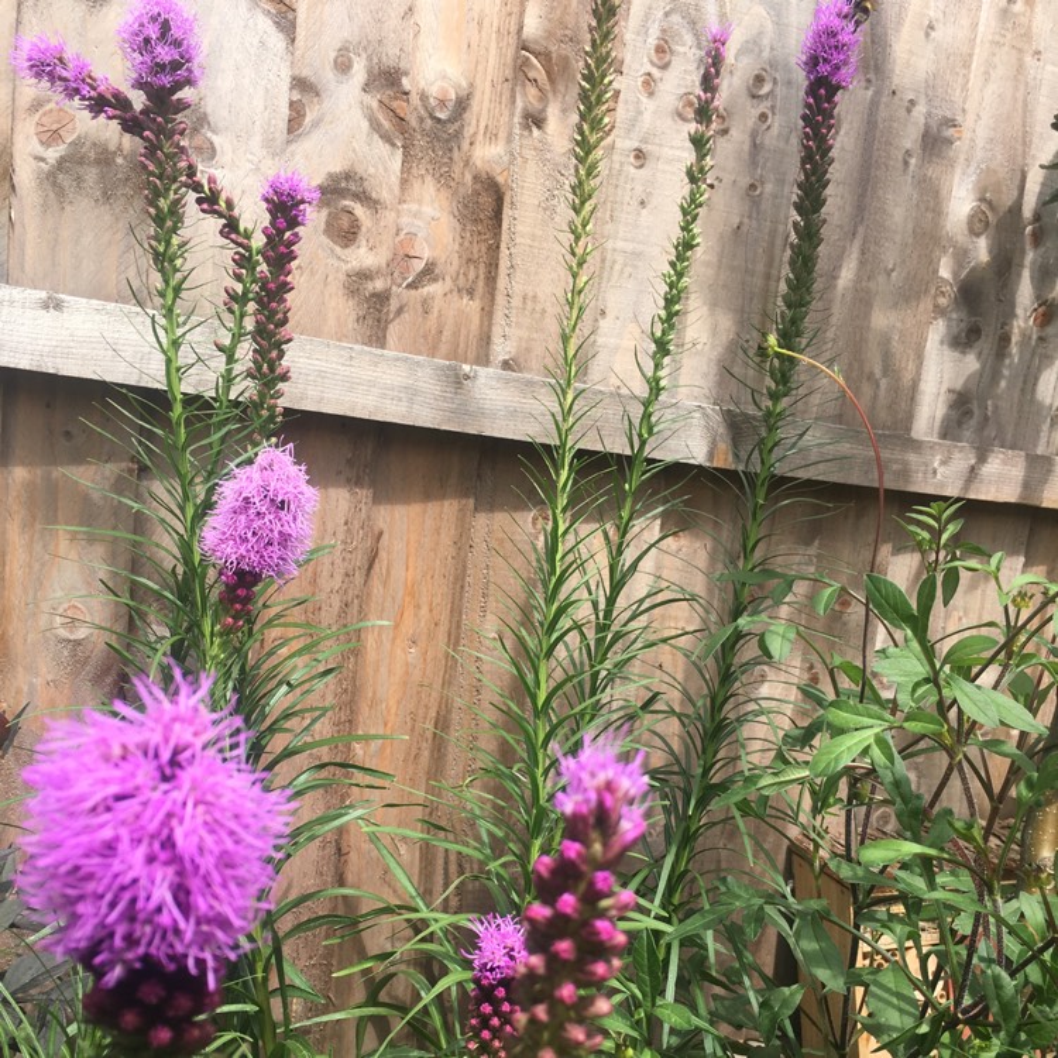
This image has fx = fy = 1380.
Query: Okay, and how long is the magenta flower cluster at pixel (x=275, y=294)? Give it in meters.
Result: ~0.134 meters.
